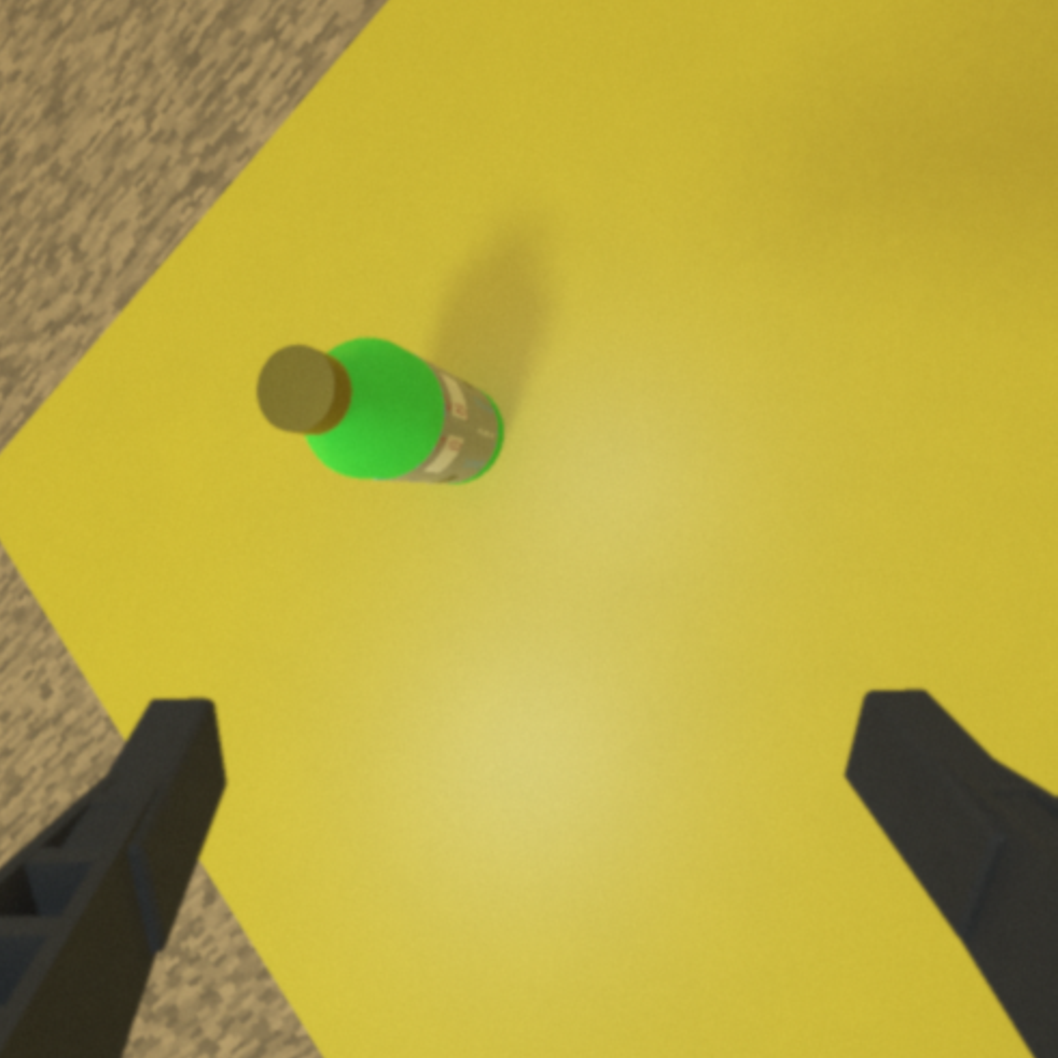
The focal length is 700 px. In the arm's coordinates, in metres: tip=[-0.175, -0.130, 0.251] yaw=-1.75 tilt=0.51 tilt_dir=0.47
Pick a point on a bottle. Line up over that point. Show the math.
Bottle: at (382, 412)
Where the gripper would land: (645, 558)
Offset right in the picture: about -0.087 m
Offset up in the picture: about 0.065 m
Picture right, in the arm's axes = (cos(yaw), sin(yaw)) = (cos(-1.75), sin(-1.75)) = (-0.178, -0.984)
Picture up, in the arm's axes = (-sin(yaw), cos(yaw)) = (0.984, -0.178)
Move = offset right * picture right + offset up * picture up = -0.087 * (-0.178, -0.984) + 0.065 * (0.984, -0.178) = (0.079, 0.074) m
New position = tip + move = (-0.175, -0.130) + (0.079, 0.074) = (-0.096, -0.056) m
Distance to move = sqrt(0.079^2 + 0.074^2) = 0.108 m
Lined up already (within 0.02 m)? 0.108 >= 0.02, so no
